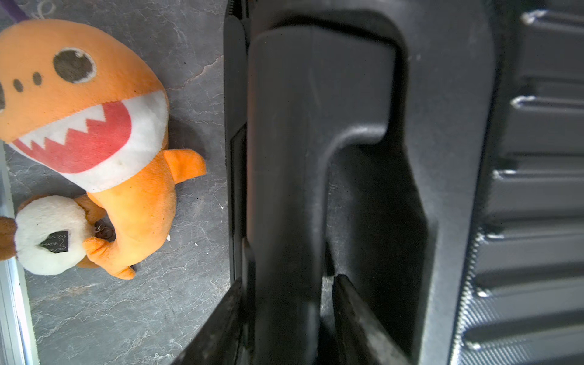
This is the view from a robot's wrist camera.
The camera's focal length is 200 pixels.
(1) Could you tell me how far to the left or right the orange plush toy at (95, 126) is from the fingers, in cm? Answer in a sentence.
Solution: Compared with the fingertips, the orange plush toy at (95, 126) sits off to the side by 14.0 cm left.
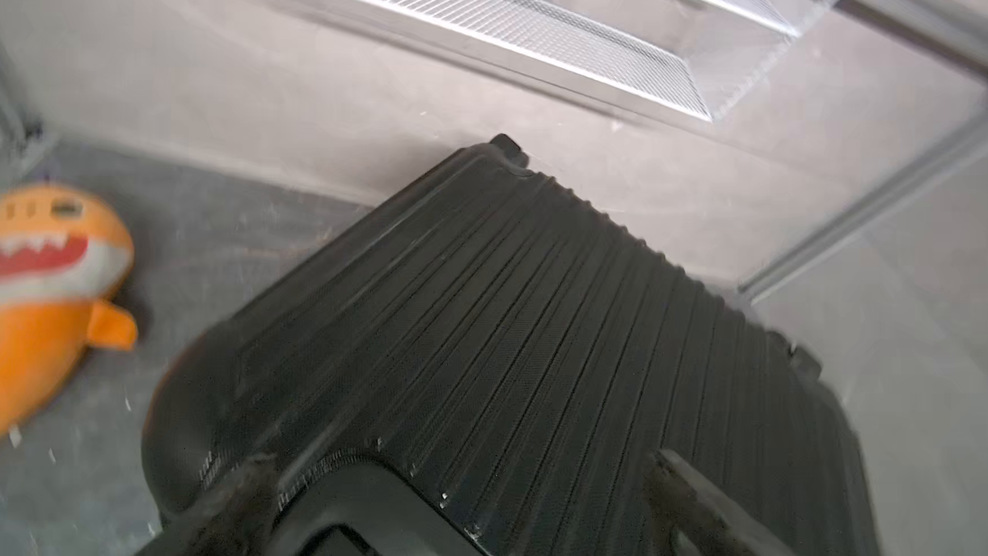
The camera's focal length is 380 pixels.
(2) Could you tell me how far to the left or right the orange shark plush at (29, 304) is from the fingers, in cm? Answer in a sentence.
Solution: Compared with the fingertips, the orange shark plush at (29, 304) sits off to the side by 34.2 cm left.
